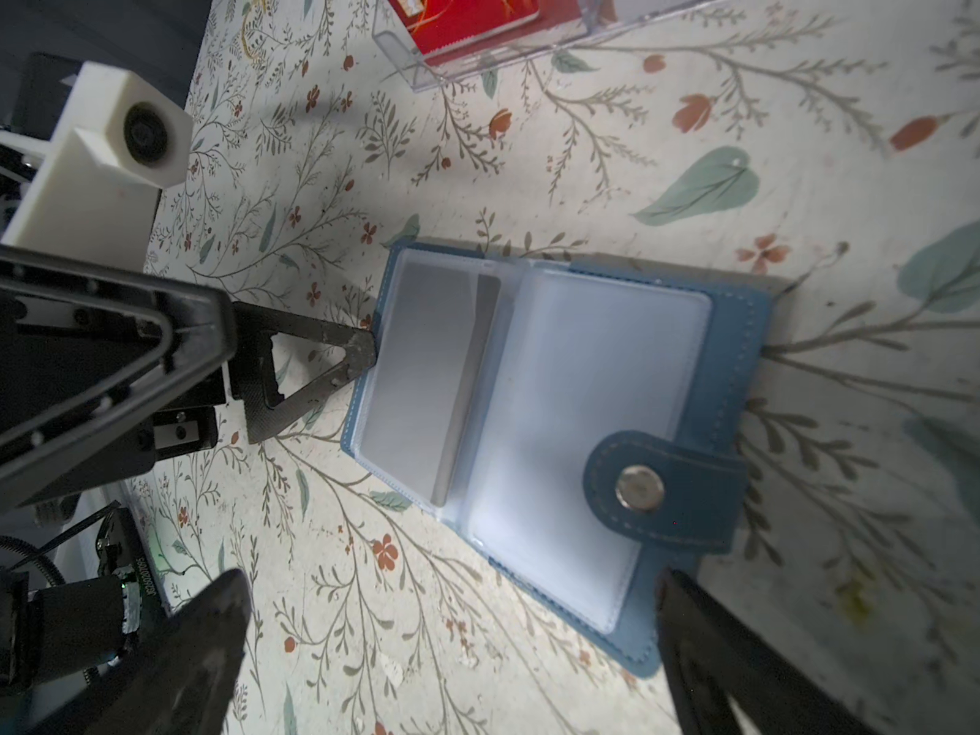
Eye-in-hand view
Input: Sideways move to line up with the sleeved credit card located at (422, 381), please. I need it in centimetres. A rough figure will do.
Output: left by 1
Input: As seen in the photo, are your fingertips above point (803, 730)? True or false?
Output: true
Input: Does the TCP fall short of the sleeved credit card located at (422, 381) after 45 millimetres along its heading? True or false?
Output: true
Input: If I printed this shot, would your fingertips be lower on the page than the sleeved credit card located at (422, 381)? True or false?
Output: true
